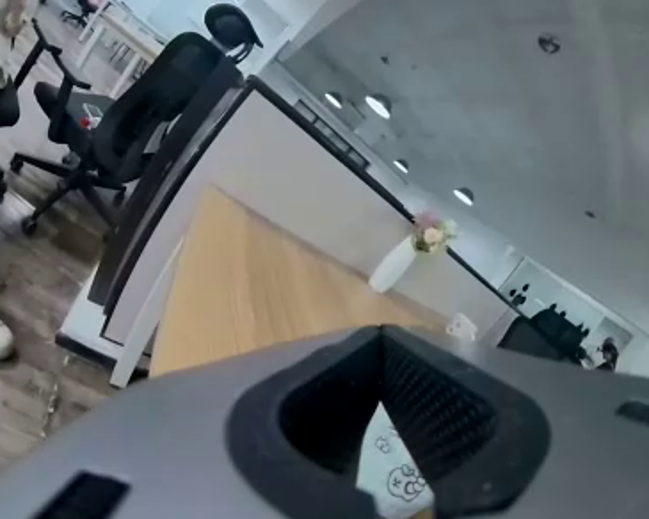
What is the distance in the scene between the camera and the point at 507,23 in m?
1.77

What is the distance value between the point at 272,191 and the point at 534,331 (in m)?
1.67

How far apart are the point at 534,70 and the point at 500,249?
4363mm

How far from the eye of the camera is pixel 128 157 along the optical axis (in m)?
0.95

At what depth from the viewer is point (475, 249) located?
5803 mm

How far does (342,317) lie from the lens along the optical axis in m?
0.54

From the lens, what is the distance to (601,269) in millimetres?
3358

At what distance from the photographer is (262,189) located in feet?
2.10

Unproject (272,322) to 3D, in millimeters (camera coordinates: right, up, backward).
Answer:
(-72, -88, -385)

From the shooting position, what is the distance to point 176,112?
96.3 cm

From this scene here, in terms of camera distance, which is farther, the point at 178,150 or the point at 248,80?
the point at 178,150

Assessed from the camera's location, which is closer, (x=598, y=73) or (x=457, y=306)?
(x=457, y=306)

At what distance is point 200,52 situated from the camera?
0.71 meters

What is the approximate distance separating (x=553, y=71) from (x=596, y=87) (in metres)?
0.54

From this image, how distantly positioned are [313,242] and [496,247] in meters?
6.30

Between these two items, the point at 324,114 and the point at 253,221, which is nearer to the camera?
the point at 253,221

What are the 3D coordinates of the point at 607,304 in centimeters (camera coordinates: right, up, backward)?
(482.2, -113.3, -325.5)
